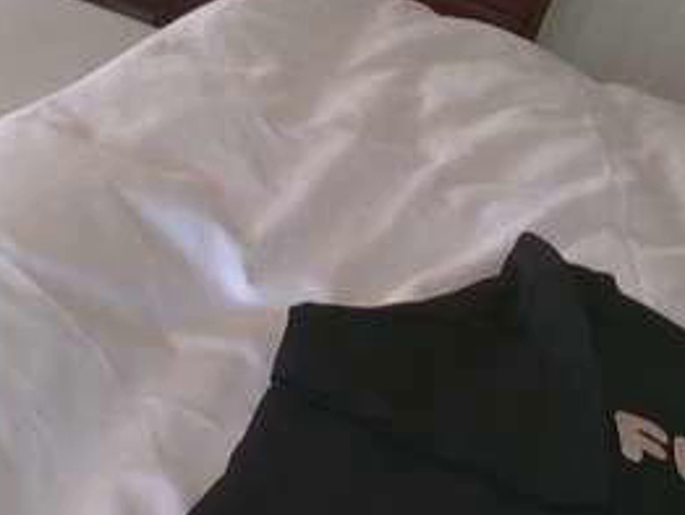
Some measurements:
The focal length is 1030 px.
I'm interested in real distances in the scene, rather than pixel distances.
[request] Say how far the point at (349, 32) is from the point at (14, 14). Round it. Spell it out.
[reply] fifty-four centimetres
[request] In this image, is the point at (560, 508) over 80 centimetres away from the camera? True or false?
[reply] false
[request] How far is the point at (628, 9) away from the point at (267, 184)? Round it. Spell it out.
[reply] three hundred seventeen centimetres
